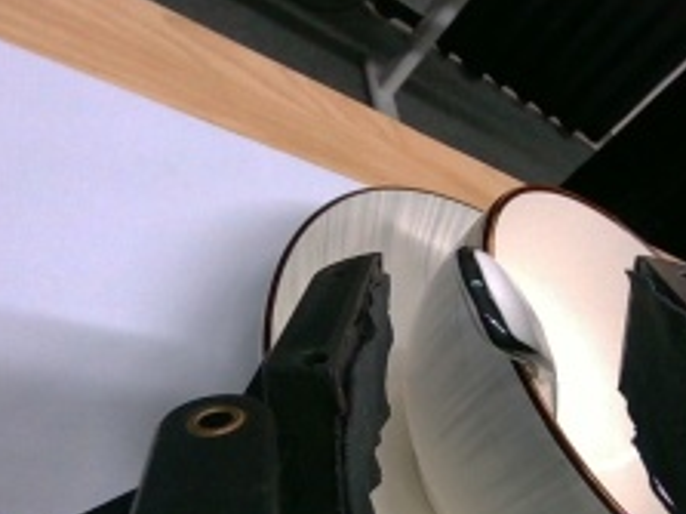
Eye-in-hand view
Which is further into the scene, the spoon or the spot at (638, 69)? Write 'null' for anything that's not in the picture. The more distant is the spot at (638, 69).
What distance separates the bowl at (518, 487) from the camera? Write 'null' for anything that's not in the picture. It's 120 millimetres away.
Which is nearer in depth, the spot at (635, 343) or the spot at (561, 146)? The spot at (635, 343) is closer to the camera.
